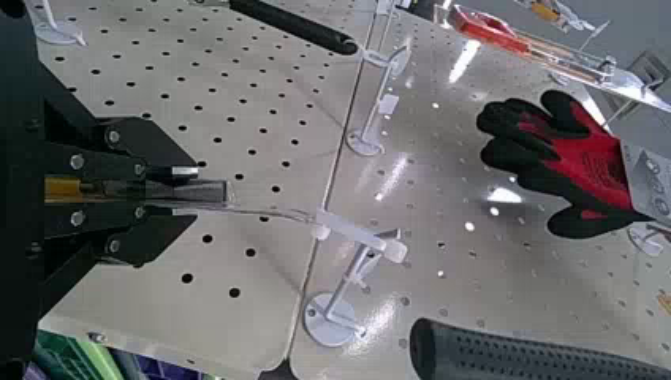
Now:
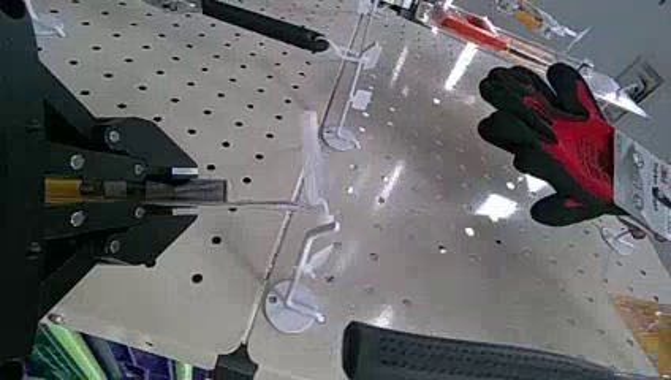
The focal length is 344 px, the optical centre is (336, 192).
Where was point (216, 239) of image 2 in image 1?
[250, 252]
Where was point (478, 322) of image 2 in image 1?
[514, 330]
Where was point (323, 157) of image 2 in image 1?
[349, 163]
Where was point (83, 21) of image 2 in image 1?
[101, 28]
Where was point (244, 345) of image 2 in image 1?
[286, 361]
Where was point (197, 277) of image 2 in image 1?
[234, 292]
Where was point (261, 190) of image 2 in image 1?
[292, 199]
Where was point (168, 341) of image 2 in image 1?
[211, 359]
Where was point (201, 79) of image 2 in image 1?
[222, 85]
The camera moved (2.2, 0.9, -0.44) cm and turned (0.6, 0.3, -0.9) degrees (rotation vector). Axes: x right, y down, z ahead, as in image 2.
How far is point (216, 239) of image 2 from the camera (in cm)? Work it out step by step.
Same point in image 1: (250, 252)
Lens distortion: small
Without the rotation = (250, 252) rotated by (-0.6, -0.3, 0.9) degrees = (247, 254)
Disparity in x = 247 - 216 = 31 px
Pixels from centre = 247 - 336 = -89 px
Depth = (focal length × move right - pixels from centre × move ahead) / disparity = (344 × 2.2 - (-89) × (-0.44)) / 31 = (756.8 - 39.16) / 31 = 717.64 / 31 = 23.1 cm
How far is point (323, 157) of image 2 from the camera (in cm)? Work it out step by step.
Same point in image 1: (349, 163)
Lens distortion: small
Without the rotation = (349, 163) rotated by (-0.6, -0.3, 0.9) degrees = (348, 167)
Disparity in x = 348 - 323 = 25 px
Pixels from centre = 348 - 336 = 12 px
Depth = (focal length × move right - pixels from centre × move ahead) / disparity = (344 × 2.2 - 12 × (-0.44)) / 25 = (756.8 - (-5.28)) / 25 = 762.08 / 25 = 30.5 cm
